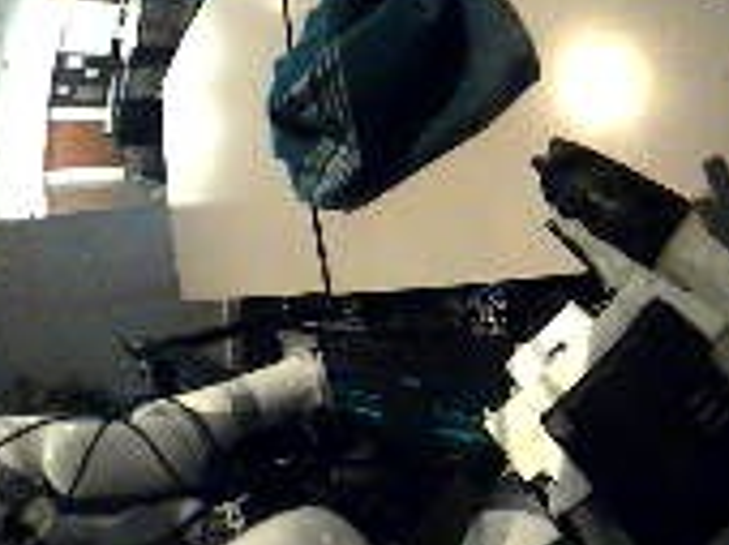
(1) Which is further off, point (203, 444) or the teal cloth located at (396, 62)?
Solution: Looks like point (203, 444).
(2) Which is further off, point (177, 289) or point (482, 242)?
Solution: Looks like point (177, 289).
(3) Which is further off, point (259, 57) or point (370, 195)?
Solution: Looks like point (259, 57).
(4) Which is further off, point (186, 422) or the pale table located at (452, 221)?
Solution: Looks like point (186, 422).
